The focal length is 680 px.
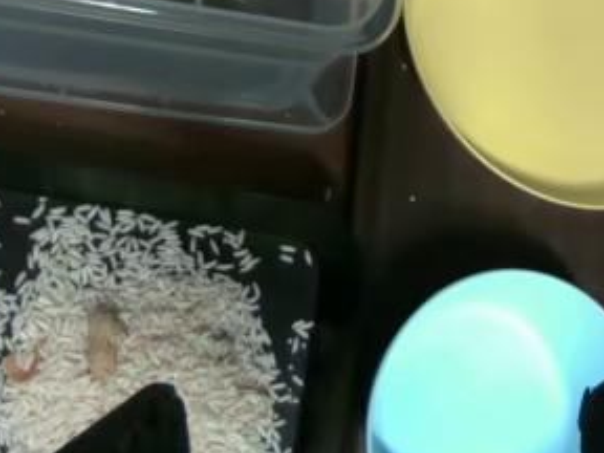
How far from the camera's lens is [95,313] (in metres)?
0.279

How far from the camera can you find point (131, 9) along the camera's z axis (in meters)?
0.198

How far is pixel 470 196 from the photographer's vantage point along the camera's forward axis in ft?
1.031

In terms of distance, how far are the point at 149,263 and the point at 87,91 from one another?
75mm

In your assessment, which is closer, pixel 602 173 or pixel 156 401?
pixel 156 401

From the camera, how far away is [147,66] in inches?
11.00

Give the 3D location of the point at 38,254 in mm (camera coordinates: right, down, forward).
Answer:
(-101, 10, 279)

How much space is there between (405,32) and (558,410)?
0.184 metres

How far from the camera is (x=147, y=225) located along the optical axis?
0.288 m

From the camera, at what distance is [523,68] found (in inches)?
12.77

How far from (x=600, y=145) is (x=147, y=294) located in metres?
0.225

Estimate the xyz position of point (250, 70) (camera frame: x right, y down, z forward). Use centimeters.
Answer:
(-2.1, -6.6, 28.6)

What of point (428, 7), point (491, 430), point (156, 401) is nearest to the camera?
point (156, 401)

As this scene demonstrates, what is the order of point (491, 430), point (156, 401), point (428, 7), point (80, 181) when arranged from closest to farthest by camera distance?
point (156, 401) < point (80, 181) < point (491, 430) < point (428, 7)

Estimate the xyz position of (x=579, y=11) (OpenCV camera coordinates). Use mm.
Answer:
(145, -112, 334)

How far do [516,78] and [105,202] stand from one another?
19.8 cm

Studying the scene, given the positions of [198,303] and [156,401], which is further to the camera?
[198,303]

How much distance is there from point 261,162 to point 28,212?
3.70 inches

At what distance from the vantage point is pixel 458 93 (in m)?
0.316

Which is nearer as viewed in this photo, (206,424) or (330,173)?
(206,424)

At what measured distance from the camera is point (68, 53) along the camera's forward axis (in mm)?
256

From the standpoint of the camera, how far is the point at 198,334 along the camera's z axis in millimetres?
285

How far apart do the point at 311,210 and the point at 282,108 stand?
2.02 inches
